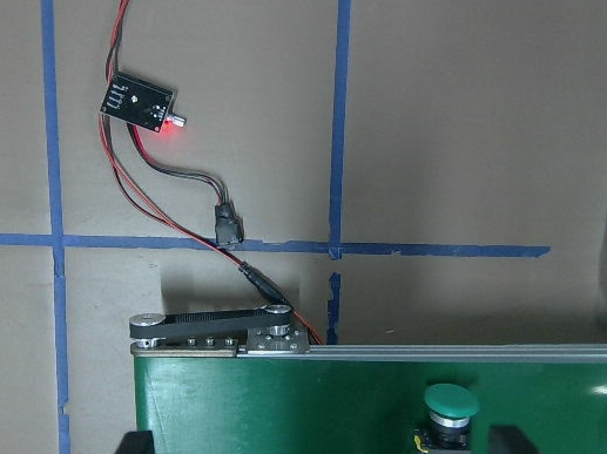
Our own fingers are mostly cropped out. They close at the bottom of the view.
the green button located at (450, 400) left-right offset relative to the gripper: right: 12 cm
